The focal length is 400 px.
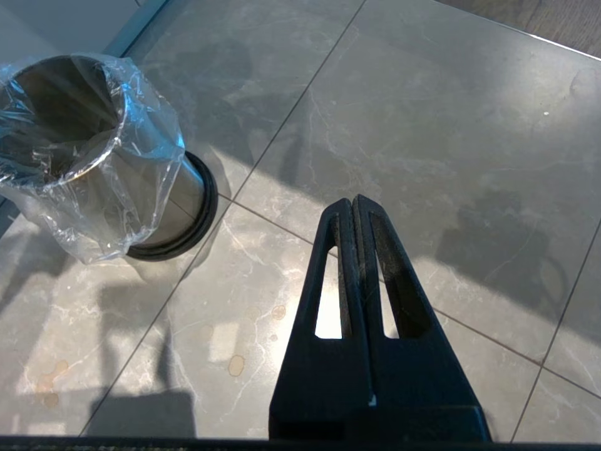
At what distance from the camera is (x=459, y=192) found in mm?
694

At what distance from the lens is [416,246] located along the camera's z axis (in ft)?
2.221

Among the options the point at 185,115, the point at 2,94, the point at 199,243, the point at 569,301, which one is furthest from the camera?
the point at 185,115

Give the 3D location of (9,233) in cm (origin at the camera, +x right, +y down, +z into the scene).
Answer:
(-55.5, 1.5, 79.4)

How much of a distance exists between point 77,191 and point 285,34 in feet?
1.836

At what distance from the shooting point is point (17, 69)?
532mm

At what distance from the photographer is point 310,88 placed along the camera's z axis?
0.803 meters

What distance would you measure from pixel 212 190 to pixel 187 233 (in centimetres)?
9.3

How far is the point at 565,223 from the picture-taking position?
0.651 meters

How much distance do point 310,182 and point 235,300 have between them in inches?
9.81

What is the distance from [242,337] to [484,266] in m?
0.418

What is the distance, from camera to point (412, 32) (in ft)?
2.654

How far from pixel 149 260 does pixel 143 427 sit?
27.2 cm

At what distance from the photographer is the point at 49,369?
0.706m

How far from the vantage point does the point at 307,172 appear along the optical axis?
74.9 centimetres

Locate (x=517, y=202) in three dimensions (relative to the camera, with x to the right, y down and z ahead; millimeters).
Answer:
(374, -41, 674)

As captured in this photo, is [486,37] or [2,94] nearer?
[2,94]

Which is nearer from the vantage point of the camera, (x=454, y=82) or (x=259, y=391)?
(x=259, y=391)

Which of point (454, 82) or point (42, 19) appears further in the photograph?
point (454, 82)

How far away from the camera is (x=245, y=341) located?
2.207 ft

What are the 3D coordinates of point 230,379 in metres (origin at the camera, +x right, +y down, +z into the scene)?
(-0.112, 0.250, 0.657)

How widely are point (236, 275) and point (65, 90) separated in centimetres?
37.2

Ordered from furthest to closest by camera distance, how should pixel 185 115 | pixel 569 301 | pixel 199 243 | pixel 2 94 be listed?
pixel 185 115 > pixel 199 243 > pixel 569 301 > pixel 2 94
